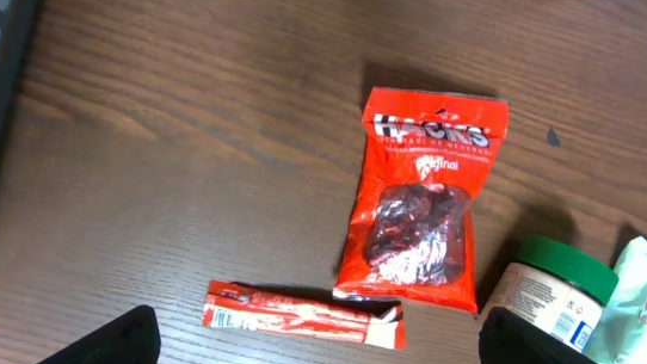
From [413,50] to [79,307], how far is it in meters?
0.32

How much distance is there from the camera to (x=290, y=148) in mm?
296

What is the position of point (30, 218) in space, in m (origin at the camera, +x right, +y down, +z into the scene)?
(-0.208, 0.026, 0.268)

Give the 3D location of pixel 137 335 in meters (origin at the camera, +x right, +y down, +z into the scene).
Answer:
(-0.043, 0.036, 0.088)

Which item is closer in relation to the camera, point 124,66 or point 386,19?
point 124,66

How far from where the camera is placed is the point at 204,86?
0.941 feet

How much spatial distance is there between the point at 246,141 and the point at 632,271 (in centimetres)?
32.5

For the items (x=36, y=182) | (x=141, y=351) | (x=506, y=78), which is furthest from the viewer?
(x=506, y=78)

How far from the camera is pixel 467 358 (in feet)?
1.04

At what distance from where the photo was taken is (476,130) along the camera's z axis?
11.22 inches

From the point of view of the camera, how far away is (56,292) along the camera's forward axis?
0.27m

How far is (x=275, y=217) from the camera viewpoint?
294 mm

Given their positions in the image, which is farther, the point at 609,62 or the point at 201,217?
the point at 609,62

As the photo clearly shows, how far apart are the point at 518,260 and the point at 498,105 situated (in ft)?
0.39

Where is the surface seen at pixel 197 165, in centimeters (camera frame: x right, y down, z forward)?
(-9.3, -1.2, 28.6)

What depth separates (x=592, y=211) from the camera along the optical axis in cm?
33.5

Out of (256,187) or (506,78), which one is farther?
(506,78)

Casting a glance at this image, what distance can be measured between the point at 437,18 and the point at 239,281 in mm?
258

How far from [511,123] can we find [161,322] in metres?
0.32

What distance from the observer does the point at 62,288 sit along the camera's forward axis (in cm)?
27.1

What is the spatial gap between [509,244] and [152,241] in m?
0.28

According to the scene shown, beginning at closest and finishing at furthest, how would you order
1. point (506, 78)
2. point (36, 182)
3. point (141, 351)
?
point (141, 351) → point (36, 182) → point (506, 78)

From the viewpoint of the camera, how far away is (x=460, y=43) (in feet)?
1.04
